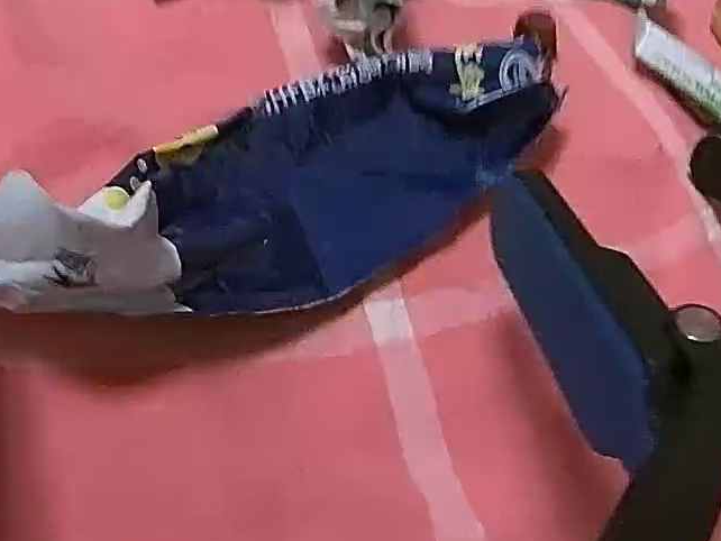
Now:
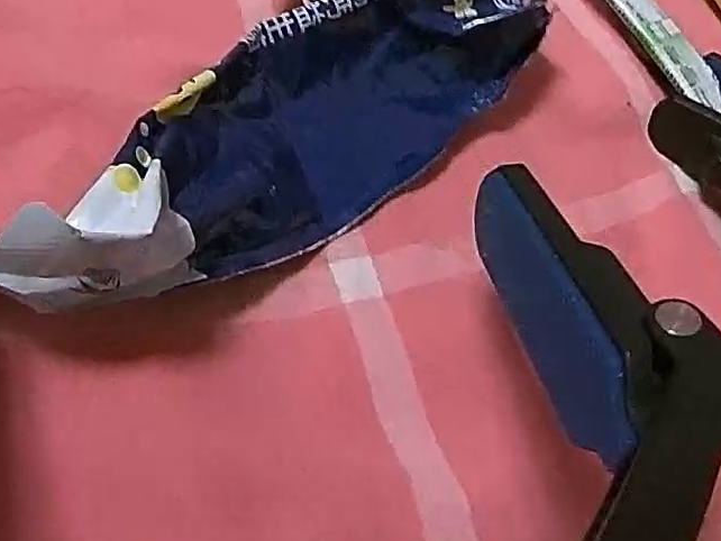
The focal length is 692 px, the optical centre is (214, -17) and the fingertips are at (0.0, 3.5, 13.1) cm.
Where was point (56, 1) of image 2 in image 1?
[102, 38]
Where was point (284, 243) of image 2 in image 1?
[308, 289]
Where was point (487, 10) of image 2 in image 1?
[495, 89]
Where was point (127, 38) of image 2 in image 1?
[172, 78]
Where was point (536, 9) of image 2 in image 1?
[544, 87]
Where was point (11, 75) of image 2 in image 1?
[56, 109]
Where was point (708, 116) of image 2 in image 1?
out of view
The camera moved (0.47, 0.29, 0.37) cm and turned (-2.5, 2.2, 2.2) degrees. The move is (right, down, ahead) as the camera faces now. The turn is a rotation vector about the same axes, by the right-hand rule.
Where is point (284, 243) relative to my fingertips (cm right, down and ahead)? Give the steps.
Same point in image 1: (308, 289)
Lens distortion: too large to triangulate
Estimated depth ≈ 13.1 cm
Right of the camera ≈ 1.4 cm
Down from the camera ≈ 5.2 cm
Offset = (right, down, depth) − fingertips = (1.4, 5.2, 13.1) − (0.0, 3.5, 13.1) = (1.4, 1.7, 0.0) cm
Is that point where the fingertips would close? maybe
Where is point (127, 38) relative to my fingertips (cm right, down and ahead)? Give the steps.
Same point in image 1: (172, 78)
Lens distortion: small
Without the rotation = (172, 78) rotated by (2.5, -2.2, -2.2) degrees = (149, 50)
Disparity in x = 149 − 127 = 22 px
Pixels from centre = 149 − 214 = -65 px
Depth = (focal length × move right − pixels from centre × move ahead) ÷ disparity = (692 × 0.47 − (-65) × 0.37) ÷ 22 = (325.24 − (-24.05)) ÷ 22 = 349.29 ÷ 22 = 15.9 cm
Right of the camera = (x − centre x) × depth ÷ focal length = (127 − 214) × 15.9 ÷ 692 = -2.0 cm
Down from the camera = (y − centre y) × depth ÷ focal length = (38 − (-17)) × 15.9 ÷ 692 = 1.3 cm
Offset = (right, down, depth) − fingertips = (-2.0, 1.3, 15.9) − (0.0, 3.5, 13.1) = (-2.0, -2.2, 2.8) cm
Is that point where the fingertips would close? no
